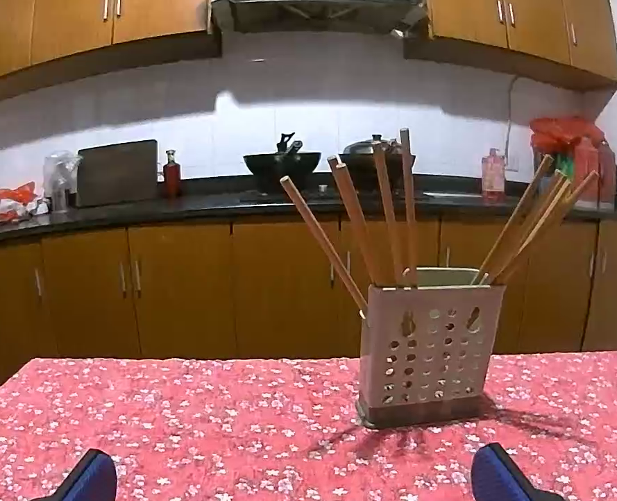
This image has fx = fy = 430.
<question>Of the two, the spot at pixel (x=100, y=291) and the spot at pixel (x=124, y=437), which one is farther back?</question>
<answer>Probably the spot at pixel (x=100, y=291).</answer>
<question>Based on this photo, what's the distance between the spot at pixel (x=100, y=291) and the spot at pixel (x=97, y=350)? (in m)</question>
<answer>It comes to 0.25 meters.</answer>
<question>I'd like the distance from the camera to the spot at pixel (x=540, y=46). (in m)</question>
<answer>I'd say 1.65 meters.</answer>
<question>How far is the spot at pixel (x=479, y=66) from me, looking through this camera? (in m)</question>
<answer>Estimated at 1.97 meters.</answer>
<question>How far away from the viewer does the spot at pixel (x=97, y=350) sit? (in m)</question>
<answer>Roughly 1.51 meters.</answer>
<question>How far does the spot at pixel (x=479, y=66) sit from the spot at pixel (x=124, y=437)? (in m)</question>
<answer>Looks like 2.25 meters.</answer>
